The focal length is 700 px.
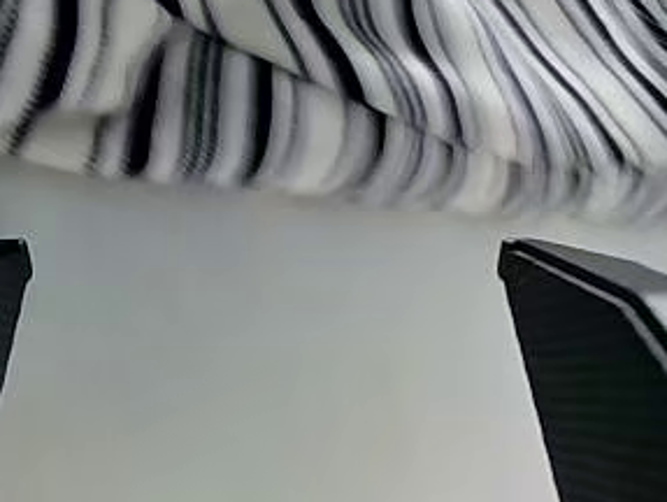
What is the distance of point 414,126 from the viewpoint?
0.14m

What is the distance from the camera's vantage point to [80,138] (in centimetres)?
11.6

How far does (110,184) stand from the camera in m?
0.12

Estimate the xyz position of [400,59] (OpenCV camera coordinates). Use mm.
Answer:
(13, -37, 135)

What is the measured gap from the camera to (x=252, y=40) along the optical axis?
117 millimetres

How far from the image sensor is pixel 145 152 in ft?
0.40

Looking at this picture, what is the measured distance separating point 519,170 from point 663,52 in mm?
60

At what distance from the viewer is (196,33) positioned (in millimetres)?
115

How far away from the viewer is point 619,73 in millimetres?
176

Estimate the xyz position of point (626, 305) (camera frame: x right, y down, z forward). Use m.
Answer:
(0.028, 0.005, 0.072)

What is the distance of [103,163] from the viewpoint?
0.12 metres

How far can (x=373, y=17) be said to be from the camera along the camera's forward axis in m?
0.13

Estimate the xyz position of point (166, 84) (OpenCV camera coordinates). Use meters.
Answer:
(-0.029, -0.029, 0.120)
